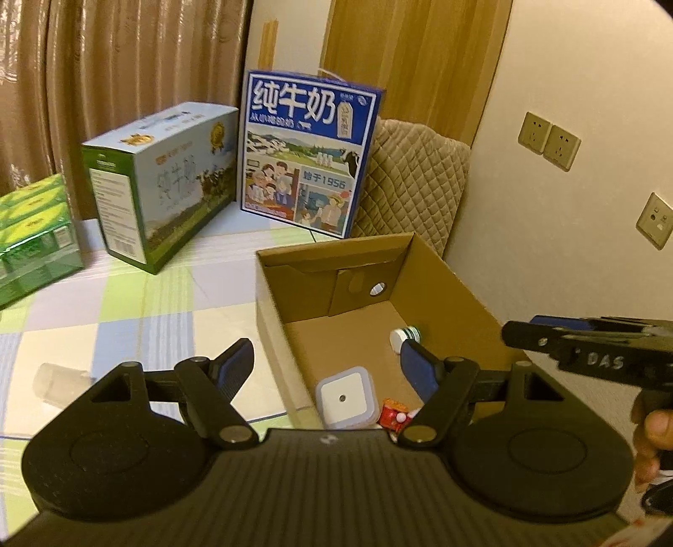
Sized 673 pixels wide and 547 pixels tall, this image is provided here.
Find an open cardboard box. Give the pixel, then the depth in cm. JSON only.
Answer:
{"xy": [442, 290], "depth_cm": 37.2}

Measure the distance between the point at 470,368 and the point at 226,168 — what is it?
1.884ft

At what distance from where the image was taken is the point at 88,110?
882mm

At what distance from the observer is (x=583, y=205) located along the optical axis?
1.750 ft

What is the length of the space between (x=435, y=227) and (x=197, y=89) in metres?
1.10

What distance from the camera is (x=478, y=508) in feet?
0.12

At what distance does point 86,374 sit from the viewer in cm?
28.9

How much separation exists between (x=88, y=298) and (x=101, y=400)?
1.415 feet

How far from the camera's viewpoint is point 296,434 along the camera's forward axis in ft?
0.20

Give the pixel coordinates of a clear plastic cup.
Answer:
[57, 381]

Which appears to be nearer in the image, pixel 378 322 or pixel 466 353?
pixel 466 353

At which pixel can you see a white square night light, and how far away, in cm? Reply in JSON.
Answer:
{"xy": [343, 398], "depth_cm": 30.8}

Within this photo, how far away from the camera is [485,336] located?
31.3 cm

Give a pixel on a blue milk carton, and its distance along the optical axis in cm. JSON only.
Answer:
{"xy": [307, 152], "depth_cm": 50.3}

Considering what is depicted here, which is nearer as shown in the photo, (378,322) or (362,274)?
(362,274)

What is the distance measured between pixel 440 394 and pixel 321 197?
50.1 centimetres

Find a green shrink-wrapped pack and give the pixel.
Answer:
(34, 236)

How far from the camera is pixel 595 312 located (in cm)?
53.3

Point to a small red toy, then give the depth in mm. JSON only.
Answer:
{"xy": [393, 415], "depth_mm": 307}

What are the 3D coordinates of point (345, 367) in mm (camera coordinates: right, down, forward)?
(20, 125, 381)

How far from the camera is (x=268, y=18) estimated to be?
2.447 ft

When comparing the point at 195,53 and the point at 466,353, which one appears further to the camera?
the point at 195,53

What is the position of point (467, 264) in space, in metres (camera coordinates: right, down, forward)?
(0.427, -0.009, 0.905)
